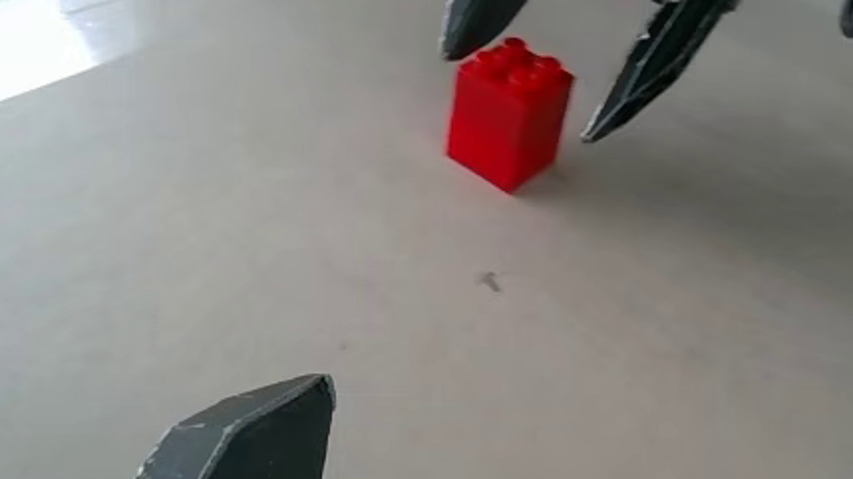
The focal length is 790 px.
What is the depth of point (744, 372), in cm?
22.9
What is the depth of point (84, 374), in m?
0.192
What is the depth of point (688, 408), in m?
0.217
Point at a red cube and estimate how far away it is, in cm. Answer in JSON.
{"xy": [508, 114], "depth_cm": 25.4}
